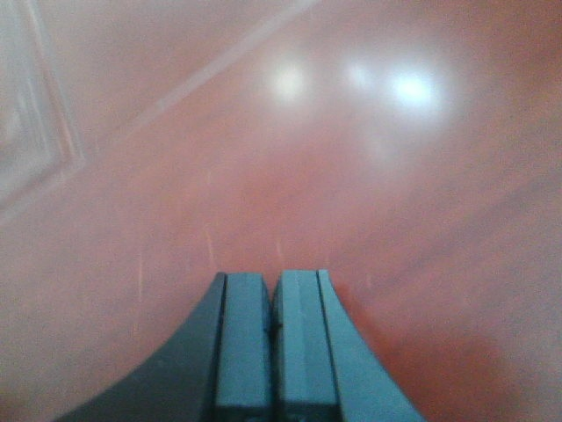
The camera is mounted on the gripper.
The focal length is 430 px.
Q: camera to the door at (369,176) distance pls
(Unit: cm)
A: 15.2 cm.
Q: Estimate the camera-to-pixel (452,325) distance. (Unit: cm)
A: Estimated at 12.5 cm.
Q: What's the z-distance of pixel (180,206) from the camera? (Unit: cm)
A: That's 17.2 cm.
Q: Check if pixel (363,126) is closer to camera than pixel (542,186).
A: No.
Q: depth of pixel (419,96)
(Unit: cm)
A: I'd estimate 15.8 cm.
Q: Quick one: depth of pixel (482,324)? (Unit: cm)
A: 12.2 cm or so.
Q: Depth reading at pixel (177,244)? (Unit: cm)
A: 16.5 cm from the camera.
